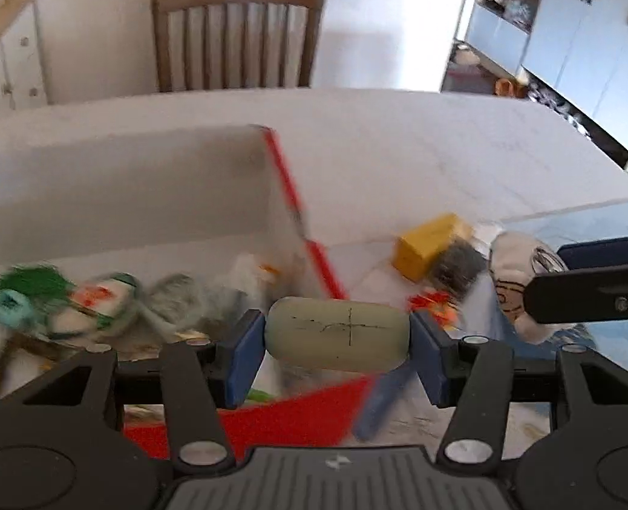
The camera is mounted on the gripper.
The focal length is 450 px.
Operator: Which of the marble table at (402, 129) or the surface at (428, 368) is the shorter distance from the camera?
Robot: The surface at (428, 368).
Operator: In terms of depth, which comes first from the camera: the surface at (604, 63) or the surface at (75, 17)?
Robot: The surface at (75, 17).
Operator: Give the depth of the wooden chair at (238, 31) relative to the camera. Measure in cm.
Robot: 110 centimeters.
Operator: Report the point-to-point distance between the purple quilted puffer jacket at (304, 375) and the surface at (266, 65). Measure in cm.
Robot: No purple quilted puffer jacket in view.
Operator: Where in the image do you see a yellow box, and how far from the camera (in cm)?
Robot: (426, 244), 38 centimeters
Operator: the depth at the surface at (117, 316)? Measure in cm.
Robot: 28 centimeters.
